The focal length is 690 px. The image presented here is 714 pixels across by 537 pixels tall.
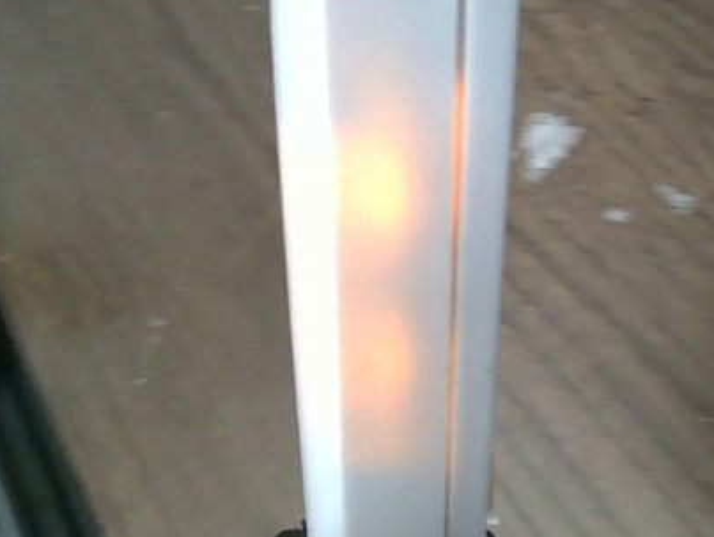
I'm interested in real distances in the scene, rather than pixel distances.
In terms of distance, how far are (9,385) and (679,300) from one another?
0.34 m

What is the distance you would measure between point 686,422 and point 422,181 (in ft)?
0.47

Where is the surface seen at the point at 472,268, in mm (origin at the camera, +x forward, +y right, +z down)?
(64, 11, 0)

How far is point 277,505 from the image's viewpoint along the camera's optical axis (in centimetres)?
25.4

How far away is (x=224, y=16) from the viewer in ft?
0.99

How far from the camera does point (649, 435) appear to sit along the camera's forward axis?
0.18 m

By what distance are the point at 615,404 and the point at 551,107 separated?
0.09 meters

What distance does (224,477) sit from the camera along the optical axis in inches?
10.70

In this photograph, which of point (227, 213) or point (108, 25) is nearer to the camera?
point (227, 213)

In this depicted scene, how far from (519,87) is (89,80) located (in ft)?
0.78

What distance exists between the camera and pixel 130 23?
1.129 ft

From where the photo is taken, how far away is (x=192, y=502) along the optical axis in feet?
0.92

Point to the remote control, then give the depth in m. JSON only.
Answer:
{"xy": [390, 254], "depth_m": 0.063}

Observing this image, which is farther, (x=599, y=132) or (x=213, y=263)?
(x=213, y=263)

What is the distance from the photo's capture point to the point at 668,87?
0.610 feet

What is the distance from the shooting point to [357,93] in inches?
2.35

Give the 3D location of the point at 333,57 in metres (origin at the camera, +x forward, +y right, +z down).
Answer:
(0.059, -0.002, -0.017)

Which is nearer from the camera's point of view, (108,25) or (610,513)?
(610,513)
